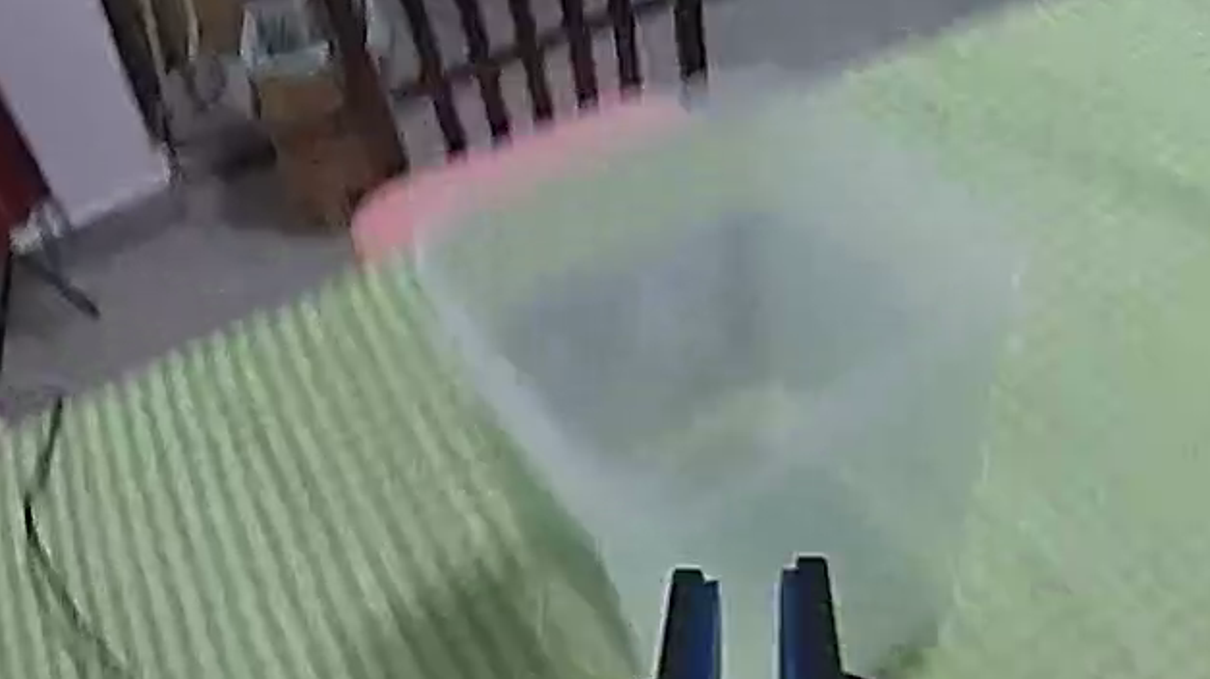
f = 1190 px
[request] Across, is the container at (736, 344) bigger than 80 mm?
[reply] yep
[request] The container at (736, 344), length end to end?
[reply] 211 mm
